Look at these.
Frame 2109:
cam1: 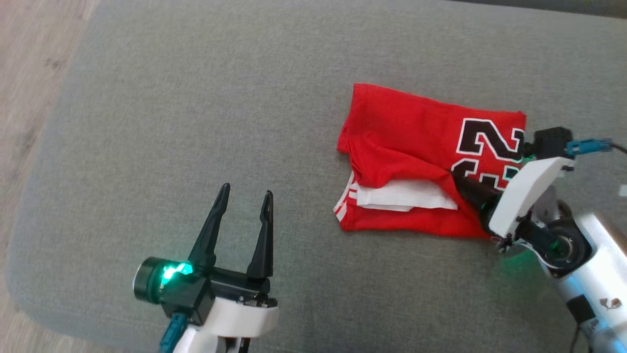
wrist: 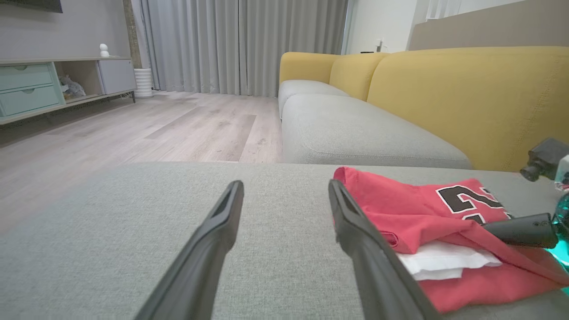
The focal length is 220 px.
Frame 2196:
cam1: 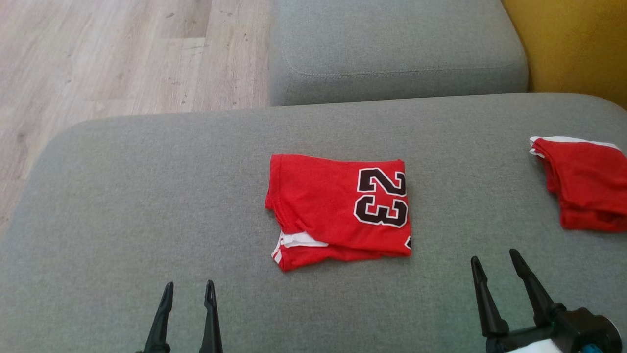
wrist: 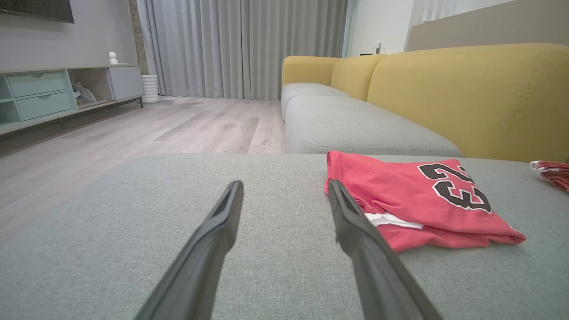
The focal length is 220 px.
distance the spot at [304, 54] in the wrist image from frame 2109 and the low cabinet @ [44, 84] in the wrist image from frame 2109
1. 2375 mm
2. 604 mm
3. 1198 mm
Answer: 1
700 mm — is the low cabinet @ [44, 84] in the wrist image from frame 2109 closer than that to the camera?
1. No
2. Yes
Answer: 1
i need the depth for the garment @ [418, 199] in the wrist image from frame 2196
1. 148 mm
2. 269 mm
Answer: 2
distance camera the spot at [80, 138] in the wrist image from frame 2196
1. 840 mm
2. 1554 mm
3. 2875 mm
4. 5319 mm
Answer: 2
